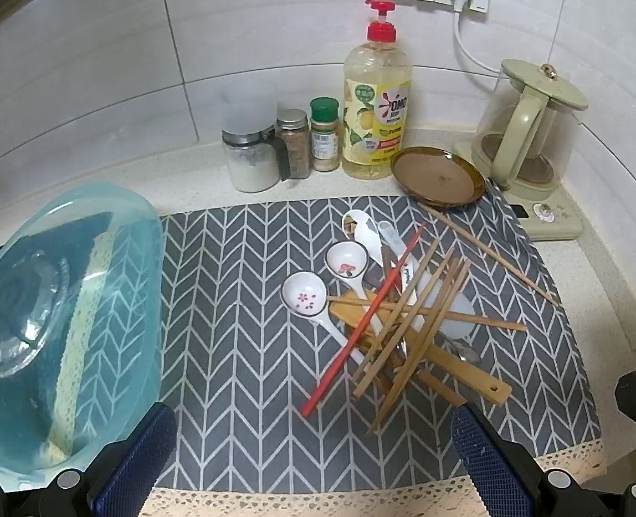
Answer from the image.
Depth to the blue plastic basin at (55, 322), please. 0.347 m.
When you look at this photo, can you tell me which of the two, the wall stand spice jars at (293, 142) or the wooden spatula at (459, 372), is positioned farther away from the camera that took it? The wall stand spice jars.
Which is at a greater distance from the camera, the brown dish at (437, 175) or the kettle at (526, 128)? The brown dish.
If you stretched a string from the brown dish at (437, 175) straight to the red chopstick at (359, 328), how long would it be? 0.302 m.
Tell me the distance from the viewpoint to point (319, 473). 0.256 m.
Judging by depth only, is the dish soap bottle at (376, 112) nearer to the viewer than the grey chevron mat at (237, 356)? Nope.
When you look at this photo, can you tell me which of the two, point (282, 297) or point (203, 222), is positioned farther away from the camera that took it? Point (203, 222).
